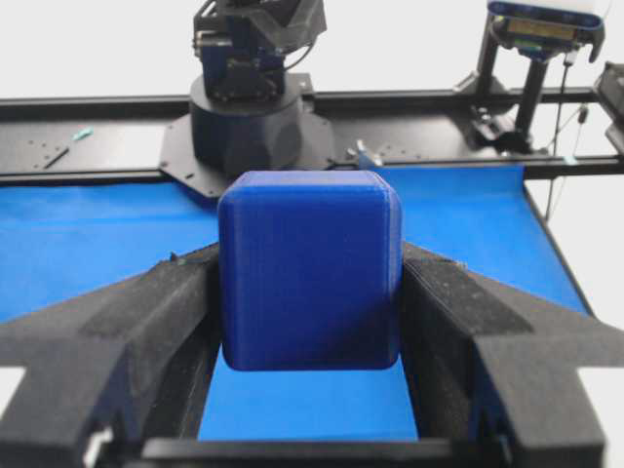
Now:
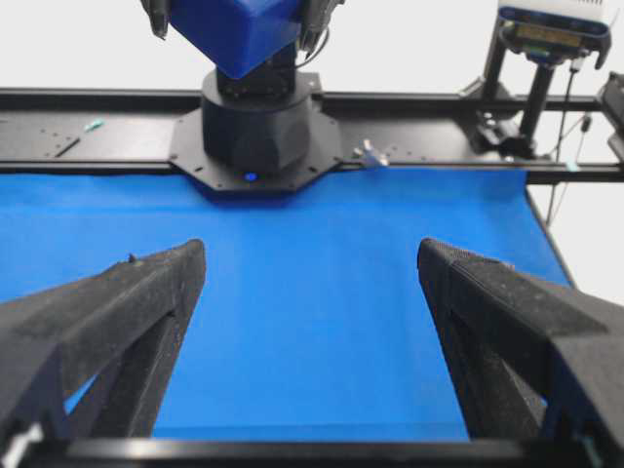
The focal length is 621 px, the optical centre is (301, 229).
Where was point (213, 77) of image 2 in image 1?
[200, 82]
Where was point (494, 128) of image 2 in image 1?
[490, 123]
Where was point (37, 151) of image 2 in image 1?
[25, 163]
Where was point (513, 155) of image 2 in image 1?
[509, 150]
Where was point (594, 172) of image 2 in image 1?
[592, 164]
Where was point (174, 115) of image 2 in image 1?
[163, 122]
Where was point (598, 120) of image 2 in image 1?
[595, 111]
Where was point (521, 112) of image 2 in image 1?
[516, 106]
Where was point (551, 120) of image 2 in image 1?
[547, 113]
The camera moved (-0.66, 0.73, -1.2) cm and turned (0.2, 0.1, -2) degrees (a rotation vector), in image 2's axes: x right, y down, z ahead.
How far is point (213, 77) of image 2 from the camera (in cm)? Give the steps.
Same point in image 1: (200, 82)
Lens distortion: small
With the camera's turn undone = (200, 82) rotated by (-0.2, -0.1, 2) degrees = (204, 81)
Parallax in x = 204 - 213 = -9 px, too small to triangulate
Estimated depth ≈ 69.4 cm
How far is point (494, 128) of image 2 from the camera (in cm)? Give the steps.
Same point in image 1: (490, 123)
Lens distortion: small
With the camera's turn undone = (490, 123) rotated by (-0.2, -0.1, 2) degrees = (492, 132)
Parallax in y = 132 - 128 = 4 px, too small to triangulate
Estimated depth ≈ 81.5 cm
